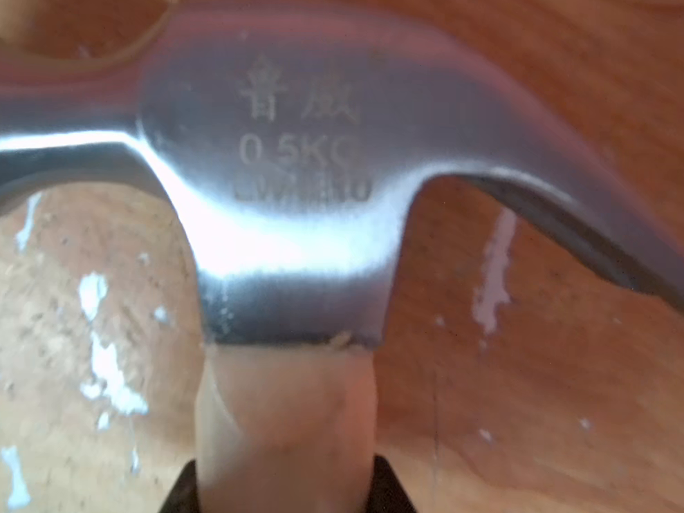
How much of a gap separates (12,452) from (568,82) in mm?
148

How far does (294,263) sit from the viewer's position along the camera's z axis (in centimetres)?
7.1

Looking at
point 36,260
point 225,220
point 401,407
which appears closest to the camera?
point 225,220

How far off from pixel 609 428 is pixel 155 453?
0.373ft

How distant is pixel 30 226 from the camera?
9.1cm

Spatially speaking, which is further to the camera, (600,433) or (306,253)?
(600,433)

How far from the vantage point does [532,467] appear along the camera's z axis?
130 mm

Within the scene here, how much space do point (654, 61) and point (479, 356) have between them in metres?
0.072

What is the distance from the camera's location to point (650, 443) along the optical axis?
134 millimetres

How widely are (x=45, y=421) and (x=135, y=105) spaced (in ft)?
0.258

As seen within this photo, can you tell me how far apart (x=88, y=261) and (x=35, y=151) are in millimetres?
38

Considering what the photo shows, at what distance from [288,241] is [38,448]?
0.083 metres

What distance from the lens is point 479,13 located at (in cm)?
9.8

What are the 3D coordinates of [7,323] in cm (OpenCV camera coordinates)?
(-7.4, 1.4, 9.5)

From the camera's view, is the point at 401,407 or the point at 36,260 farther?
the point at 401,407

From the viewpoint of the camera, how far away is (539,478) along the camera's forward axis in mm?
131

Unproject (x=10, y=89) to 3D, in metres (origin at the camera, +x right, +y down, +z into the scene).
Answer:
(-0.048, -0.022, 0.060)

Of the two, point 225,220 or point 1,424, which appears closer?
point 225,220

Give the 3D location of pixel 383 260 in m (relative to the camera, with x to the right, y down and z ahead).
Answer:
(0.006, 0.000, 0.073)

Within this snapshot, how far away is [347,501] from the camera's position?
8.0 cm

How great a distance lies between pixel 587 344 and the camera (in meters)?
0.123

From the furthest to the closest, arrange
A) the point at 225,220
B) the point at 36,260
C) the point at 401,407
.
the point at 401,407 → the point at 36,260 → the point at 225,220

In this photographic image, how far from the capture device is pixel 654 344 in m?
0.127
